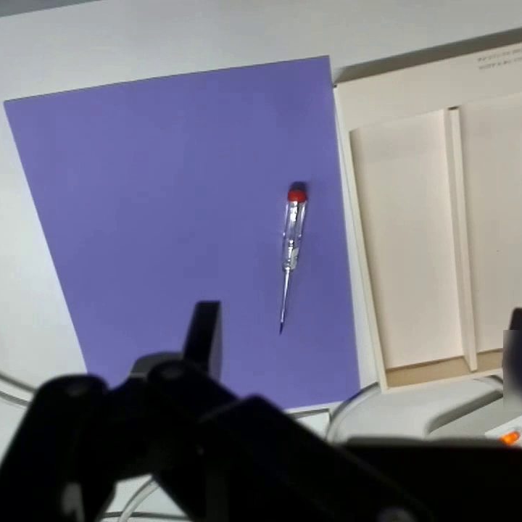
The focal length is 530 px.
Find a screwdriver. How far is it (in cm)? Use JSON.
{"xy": [295, 211], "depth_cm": 45.3}
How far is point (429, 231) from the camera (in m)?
0.466
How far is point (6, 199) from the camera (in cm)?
44.8
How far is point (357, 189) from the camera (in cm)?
45.0
